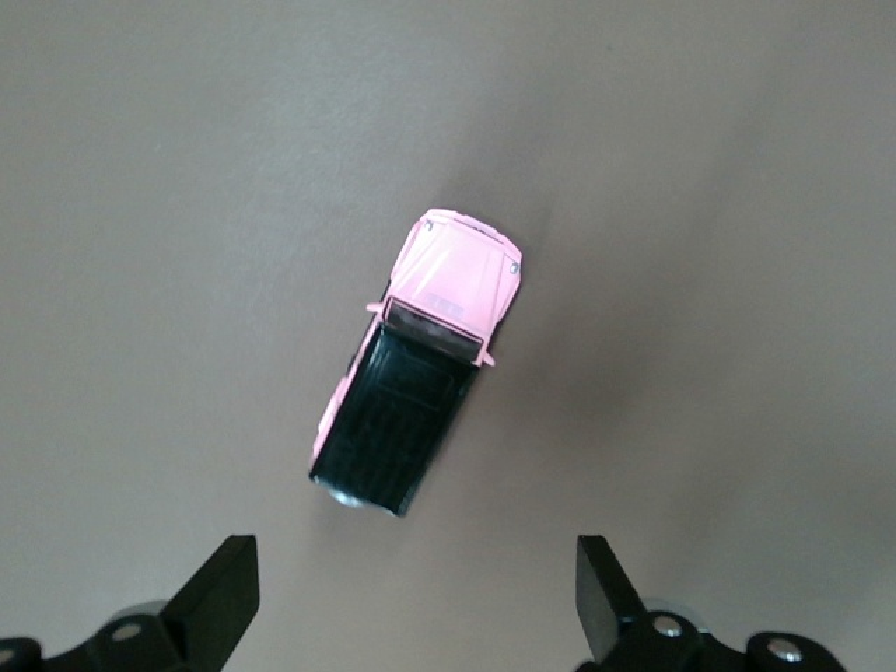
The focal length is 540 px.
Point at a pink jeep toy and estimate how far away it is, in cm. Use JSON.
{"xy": [452, 286], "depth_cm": 22.1}
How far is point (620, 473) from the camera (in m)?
0.27
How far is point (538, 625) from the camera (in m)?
0.29
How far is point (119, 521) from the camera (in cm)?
26.5
